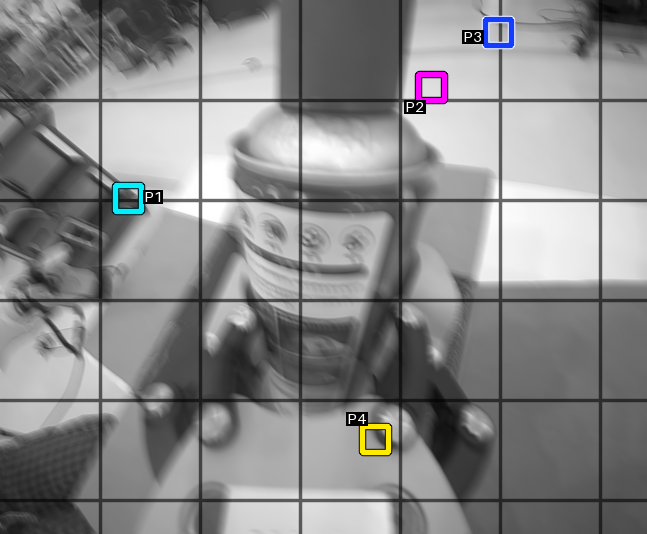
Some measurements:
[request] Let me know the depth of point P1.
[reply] Somewhere near 1.58m.
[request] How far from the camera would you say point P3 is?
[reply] The depth is 1.50m.
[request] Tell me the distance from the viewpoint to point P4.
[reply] I'd estimate 0.06m.
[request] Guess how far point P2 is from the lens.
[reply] Maybe 1.44m.
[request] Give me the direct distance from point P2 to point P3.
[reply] Around 0.77m, point to point.
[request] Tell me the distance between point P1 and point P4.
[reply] Best guess: 2.02m.
